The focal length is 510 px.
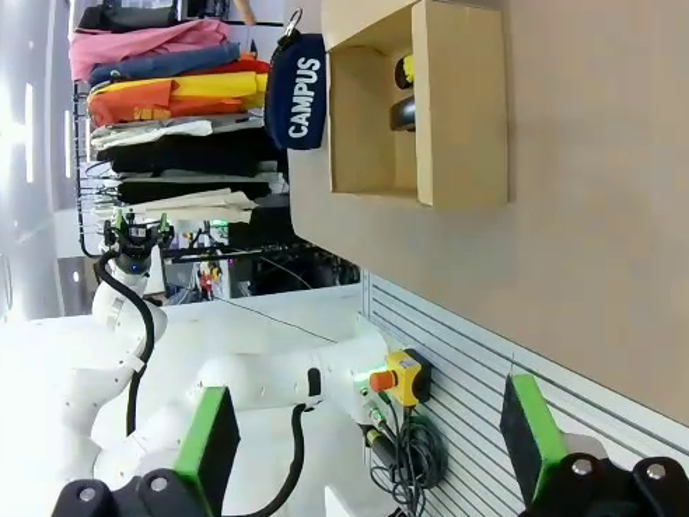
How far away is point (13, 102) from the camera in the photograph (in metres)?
4.09

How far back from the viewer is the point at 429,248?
59.6cm

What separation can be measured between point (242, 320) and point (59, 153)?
5.54 m

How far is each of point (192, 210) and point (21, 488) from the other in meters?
1.46

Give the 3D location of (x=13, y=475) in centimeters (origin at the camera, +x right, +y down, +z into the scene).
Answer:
(-142.3, 93.4, 170.3)

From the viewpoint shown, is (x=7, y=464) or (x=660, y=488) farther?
(x=7, y=464)

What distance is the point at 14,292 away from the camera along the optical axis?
158.08 inches

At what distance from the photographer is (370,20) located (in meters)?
0.48

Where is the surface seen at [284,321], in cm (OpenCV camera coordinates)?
(-25.2, 26.6, 211.4)

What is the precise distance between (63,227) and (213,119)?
195.74 inches

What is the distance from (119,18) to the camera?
187.3 cm

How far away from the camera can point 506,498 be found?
69.8 centimetres

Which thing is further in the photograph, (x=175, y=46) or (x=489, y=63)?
(x=175, y=46)

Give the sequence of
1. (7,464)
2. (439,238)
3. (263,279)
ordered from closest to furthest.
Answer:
(439,238)
(7,464)
(263,279)

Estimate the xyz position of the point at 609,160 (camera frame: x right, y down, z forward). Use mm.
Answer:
(195, -71, 332)

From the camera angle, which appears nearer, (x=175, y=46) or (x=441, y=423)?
(x=441, y=423)

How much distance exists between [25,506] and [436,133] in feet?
7.62

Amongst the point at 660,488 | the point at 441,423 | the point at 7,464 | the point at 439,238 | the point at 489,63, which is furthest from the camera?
the point at 7,464

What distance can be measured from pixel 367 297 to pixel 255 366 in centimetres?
30.6

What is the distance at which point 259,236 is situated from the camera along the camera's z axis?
2879mm

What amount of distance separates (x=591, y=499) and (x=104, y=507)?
10.0 centimetres

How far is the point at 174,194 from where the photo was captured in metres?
2.10

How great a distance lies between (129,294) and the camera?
1.03 meters
